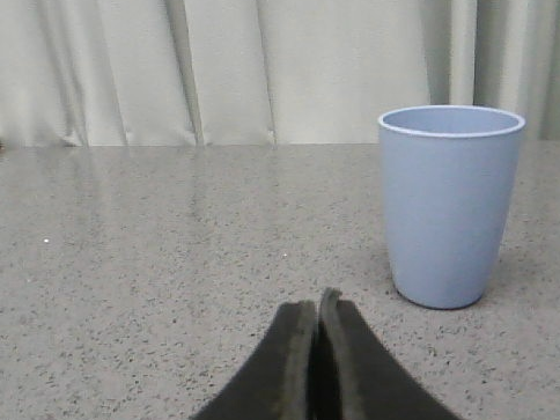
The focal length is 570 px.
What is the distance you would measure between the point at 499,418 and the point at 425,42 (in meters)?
0.499

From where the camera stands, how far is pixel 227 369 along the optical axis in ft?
0.927

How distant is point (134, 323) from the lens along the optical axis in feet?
1.076

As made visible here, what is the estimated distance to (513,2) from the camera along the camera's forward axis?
2.068ft

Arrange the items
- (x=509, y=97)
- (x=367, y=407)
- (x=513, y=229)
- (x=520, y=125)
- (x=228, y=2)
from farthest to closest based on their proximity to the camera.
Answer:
(x=509, y=97)
(x=228, y=2)
(x=513, y=229)
(x=520, y=125)
(x=367, y=407)

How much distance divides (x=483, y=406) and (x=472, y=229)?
0.091 metres

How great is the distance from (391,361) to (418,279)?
236mm

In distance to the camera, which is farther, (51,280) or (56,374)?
(51,280)

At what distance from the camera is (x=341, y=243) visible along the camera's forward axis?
0.414 meters

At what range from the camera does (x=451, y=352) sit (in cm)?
28.6

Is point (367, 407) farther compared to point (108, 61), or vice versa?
point (108, 61)

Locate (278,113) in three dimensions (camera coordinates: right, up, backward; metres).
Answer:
(-0.002, 0.117, -0.691)

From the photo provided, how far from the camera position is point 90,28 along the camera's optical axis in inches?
26.05

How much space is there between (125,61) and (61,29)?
0.266 feet

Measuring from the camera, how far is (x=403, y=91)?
655mm

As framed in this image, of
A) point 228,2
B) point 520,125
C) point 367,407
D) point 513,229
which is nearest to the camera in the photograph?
point 367,407

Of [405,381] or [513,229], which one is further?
[513,229]

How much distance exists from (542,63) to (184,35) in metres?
0.423

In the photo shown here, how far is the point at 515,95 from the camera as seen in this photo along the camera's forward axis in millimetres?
660

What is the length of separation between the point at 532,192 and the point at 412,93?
21.3 centimetres

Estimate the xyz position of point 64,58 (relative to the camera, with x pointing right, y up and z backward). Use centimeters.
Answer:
(-25.2, 17.8, -68.6)

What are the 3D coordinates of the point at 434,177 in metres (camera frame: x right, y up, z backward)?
(0.078, 0.016, -0.284)

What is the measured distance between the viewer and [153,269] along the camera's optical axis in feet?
1.284
